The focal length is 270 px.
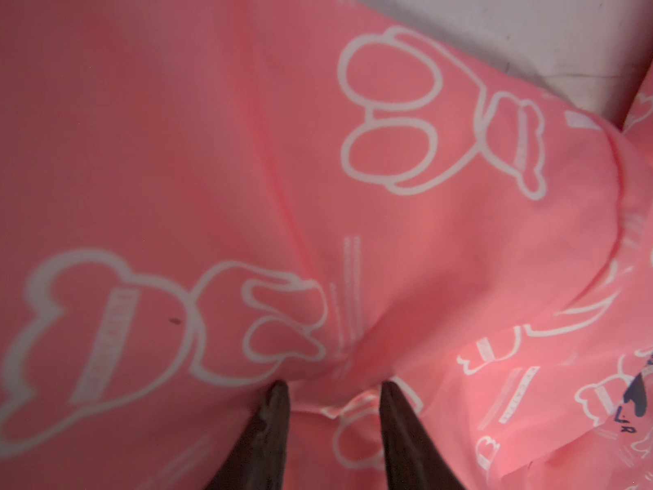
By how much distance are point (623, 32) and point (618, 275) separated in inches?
4.78

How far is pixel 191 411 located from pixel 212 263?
0.044 metres

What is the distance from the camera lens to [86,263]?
7.0 centimetres

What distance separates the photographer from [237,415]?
92mm

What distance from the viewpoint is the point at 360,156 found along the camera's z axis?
0.081m

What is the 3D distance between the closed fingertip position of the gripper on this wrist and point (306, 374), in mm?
14

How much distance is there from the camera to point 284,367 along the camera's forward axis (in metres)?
0.093

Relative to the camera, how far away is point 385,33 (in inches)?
3.03

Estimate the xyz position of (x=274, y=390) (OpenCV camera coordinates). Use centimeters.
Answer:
(-1.6, 4.2, 8.7)

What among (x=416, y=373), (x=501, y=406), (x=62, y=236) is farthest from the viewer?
(x=501, y=406)

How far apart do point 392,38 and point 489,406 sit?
0.489 feet

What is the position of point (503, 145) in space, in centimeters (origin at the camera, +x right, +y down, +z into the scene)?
(5.5, -2.9, 8.2)

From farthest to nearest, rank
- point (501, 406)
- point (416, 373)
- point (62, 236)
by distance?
point (501, 406) → point (416, 373) → point (62, 236)

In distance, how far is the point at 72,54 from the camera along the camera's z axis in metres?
0.063

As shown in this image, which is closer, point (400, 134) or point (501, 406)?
point (400, 134)

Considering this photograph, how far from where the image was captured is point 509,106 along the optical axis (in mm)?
83

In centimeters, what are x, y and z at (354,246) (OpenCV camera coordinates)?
(0.9, 0.0, 8.8)

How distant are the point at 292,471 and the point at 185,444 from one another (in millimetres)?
38

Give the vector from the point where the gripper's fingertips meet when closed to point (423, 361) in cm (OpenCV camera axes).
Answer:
(3.0, -1.0, 0.2)

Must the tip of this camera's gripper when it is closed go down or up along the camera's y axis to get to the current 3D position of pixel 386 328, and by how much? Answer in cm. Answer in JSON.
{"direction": "up", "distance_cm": 2.2}

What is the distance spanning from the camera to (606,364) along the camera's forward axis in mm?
126

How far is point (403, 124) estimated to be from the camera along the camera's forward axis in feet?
0.263

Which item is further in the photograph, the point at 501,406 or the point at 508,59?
the point at 501,406

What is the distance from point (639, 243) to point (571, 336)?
0.131 feet

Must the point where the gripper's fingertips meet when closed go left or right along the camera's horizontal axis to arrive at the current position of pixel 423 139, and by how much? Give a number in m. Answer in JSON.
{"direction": "right", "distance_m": 0.024}

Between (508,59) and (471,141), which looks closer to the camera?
(471,141)

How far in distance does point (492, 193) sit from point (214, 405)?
0.107 meters
